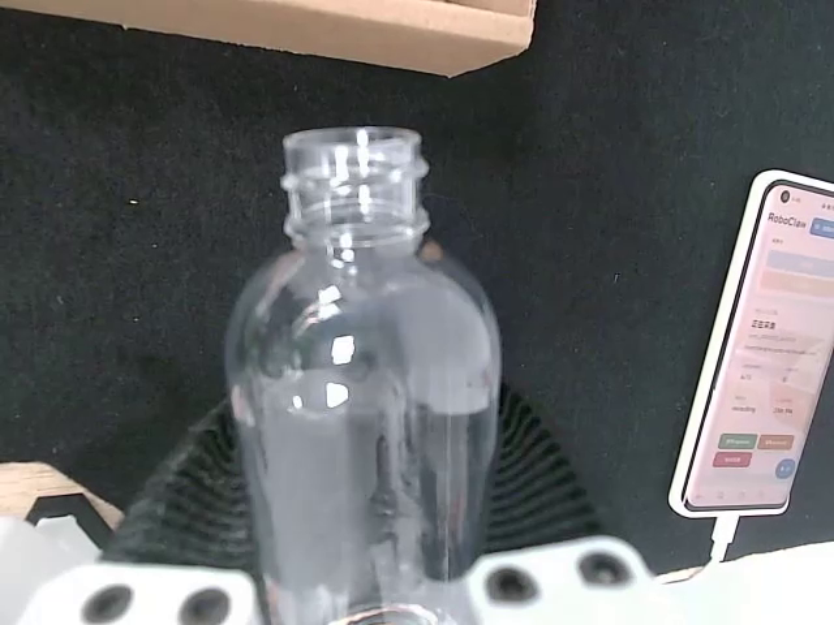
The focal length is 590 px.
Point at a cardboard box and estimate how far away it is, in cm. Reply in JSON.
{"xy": [445, 38], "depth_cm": 14.4}
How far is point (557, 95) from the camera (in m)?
0.215
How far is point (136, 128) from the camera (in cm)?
17.8
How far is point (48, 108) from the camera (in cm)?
17.0
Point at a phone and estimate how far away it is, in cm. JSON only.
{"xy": [772, 341], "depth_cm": 26.9}
